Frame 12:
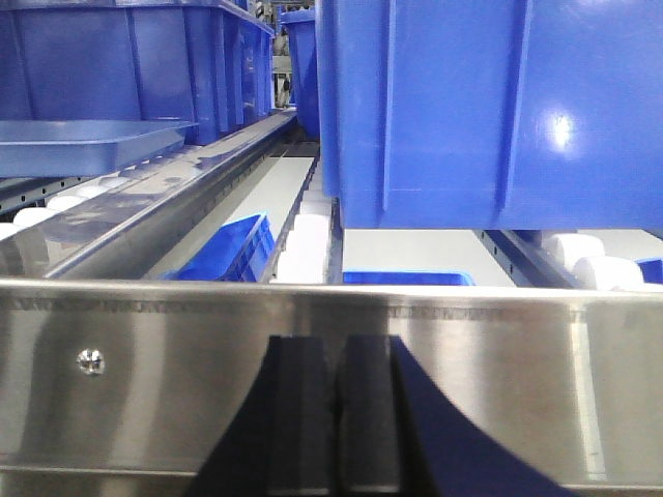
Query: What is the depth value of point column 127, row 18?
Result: 0.596m
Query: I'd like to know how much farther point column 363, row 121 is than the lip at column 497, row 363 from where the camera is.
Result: 0.125m
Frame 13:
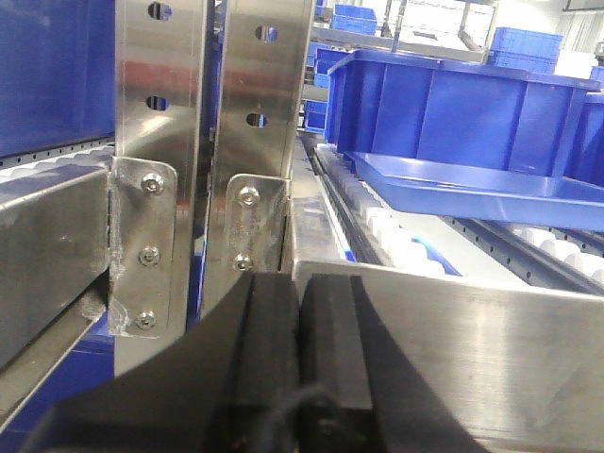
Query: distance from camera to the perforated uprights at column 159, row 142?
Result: 0.265m
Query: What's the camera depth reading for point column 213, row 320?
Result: 0.090m
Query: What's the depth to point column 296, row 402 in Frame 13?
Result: 0.073m
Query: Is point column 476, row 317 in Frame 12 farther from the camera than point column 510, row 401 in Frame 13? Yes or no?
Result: no
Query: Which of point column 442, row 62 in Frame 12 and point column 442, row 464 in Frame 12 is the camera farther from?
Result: point column 442, row 62 in Frame 12
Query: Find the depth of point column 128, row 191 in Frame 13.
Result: 0.283m
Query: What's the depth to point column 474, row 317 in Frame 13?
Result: 0.177m
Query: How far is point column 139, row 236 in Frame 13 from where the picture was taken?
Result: 0.274m
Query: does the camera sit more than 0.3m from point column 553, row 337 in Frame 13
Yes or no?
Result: no
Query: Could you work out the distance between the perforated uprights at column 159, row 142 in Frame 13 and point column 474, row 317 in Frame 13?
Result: 0.186m
